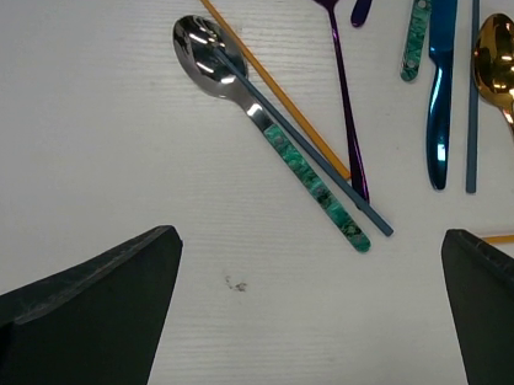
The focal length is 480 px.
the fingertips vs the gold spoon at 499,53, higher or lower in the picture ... lower
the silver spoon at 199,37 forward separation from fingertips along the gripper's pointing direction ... 20.3 cm
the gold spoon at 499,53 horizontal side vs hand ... right
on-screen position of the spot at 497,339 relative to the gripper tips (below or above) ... below
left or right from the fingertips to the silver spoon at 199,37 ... left
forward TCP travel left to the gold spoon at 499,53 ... 20.4 cm
